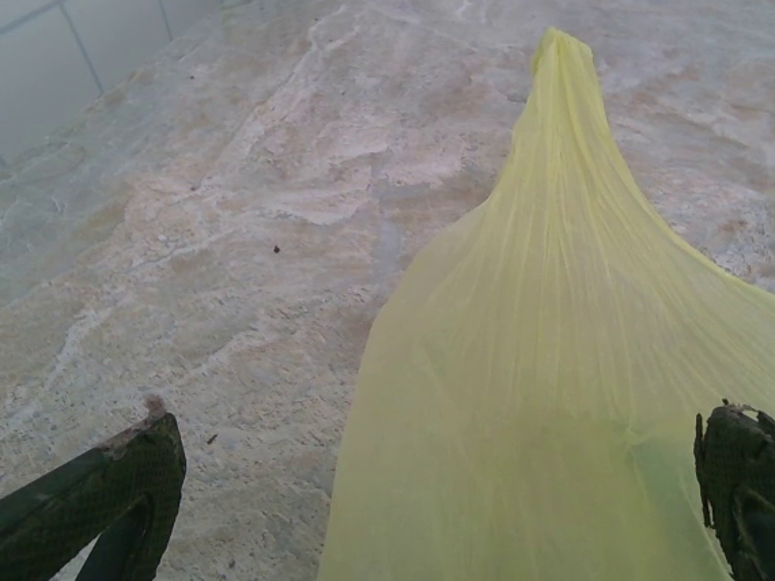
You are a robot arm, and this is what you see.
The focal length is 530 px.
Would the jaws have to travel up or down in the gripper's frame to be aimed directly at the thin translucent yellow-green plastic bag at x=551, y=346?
Shift down.
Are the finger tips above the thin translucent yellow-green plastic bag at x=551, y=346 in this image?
No.
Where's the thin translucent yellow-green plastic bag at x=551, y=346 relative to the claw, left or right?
Easy: right.
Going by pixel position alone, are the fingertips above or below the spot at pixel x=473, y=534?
The fingertips appear above the spot at pixel x=473, y=534 in the frame.
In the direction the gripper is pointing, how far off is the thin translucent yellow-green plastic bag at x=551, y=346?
About 6.4 centimetres along the axis.
